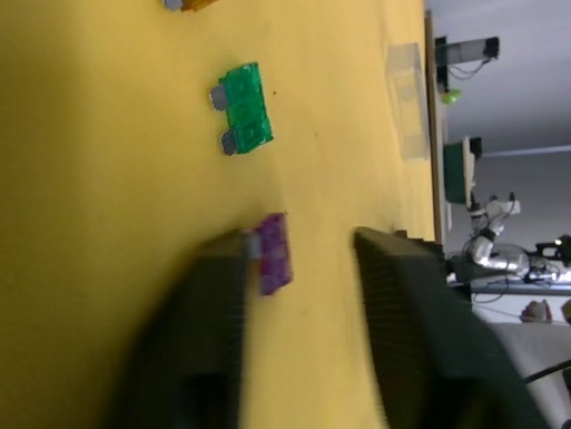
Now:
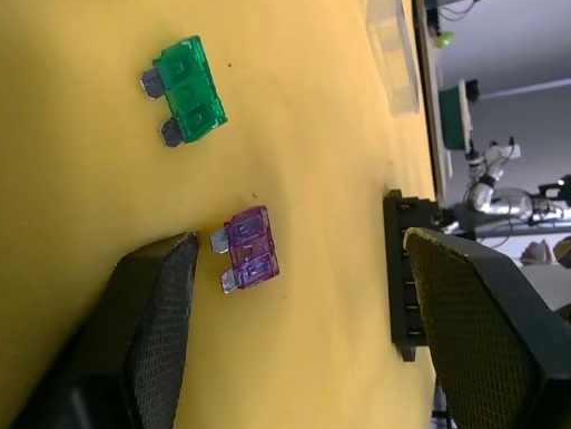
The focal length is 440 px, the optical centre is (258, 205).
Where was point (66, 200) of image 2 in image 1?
[147, 185]
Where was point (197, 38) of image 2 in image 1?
[256, 64]
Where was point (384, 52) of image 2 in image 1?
[400, 100]
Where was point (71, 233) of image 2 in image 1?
[148, 214]
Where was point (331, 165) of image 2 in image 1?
[348, 196]
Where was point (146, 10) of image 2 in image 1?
[217, 37]
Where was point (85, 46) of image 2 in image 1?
[172, 60]
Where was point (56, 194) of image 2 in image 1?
[140, 179]
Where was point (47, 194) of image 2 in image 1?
[134, 178]
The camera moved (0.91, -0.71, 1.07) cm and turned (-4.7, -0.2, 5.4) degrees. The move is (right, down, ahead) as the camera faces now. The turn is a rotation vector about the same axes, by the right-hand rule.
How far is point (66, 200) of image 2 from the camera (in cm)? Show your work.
In image 1: (147, 185)
Lens distortion: small
Corrected for the turn = (147, 185) rotated by (4.7, 0.2, -5.4) degrees = (145, 159)
Parallax in x = 145 - 66 = 79 px
Pixels from centre = 145 - 258 = -113 px
Depth = (focal length * move right - pixels from centre * move ahead) / parallax = (440 * 0.91 - (-113) * 1.07) / 79 = (400.4 - (-120.91)) / 79 = 521.31 / 79 = 6.6 cm
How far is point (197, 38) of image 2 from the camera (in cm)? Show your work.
In image 1: (256, 64)
Lens distortion: small
Corrected for the turn = (256, 64) rotated by (4.7, 0.2, -5.4) degrees = (242, 24)
Parallax in x = 242 - 197 = 45 px
Pixels from centre = 242 - 258 = -16 px
Depth = (focal length * move right - pixels from centre * move ahead) / parallax = (440 * 0.91 - (-16) * 1.07) / 45 = (400.4 - (-17.12)) / 45 = 417.52 / 45 = 9.3 cm
